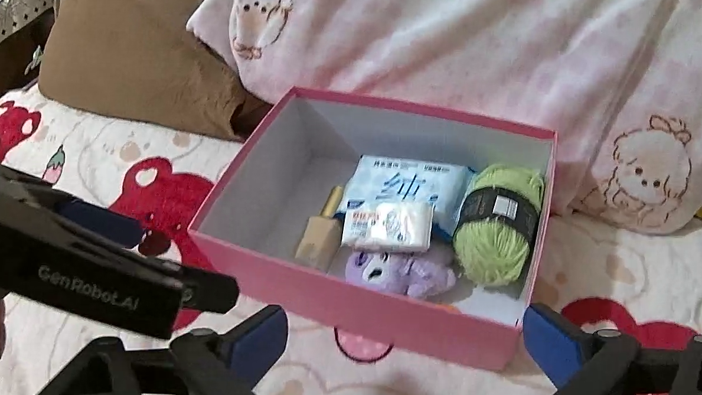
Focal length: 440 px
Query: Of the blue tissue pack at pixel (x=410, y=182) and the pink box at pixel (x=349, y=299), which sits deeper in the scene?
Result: the blue tissue pack
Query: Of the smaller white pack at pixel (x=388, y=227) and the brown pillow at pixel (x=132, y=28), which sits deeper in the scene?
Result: the brown pillow
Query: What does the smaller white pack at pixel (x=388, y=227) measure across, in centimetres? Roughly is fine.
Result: 5 cm
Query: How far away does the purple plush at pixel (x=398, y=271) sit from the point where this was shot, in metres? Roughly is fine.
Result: 0.39 m
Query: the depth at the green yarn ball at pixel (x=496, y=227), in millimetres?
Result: 376 mm
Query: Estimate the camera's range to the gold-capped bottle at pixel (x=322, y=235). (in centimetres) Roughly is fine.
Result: 43 cm
